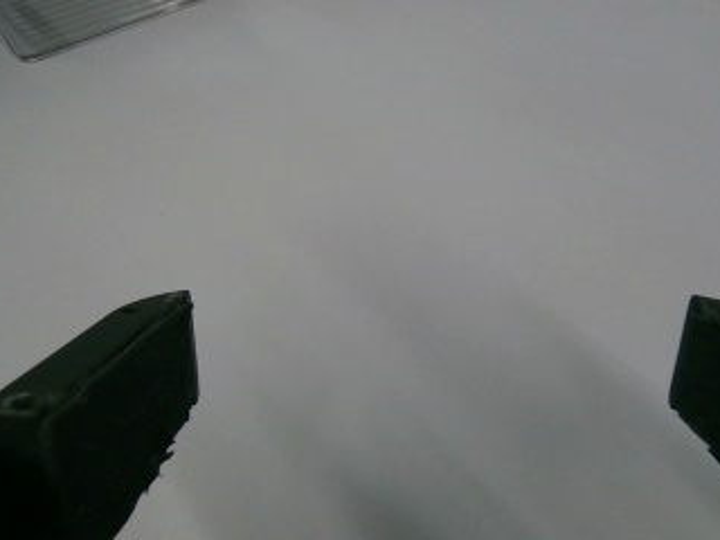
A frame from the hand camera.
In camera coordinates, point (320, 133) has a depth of 0.235 metres.
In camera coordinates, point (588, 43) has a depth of 0.273 metres.
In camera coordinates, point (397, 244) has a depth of 0.190 metres.
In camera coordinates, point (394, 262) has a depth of 0.185 metres.
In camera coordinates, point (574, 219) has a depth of 0.193 metres.
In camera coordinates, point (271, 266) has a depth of 0.188 metres.
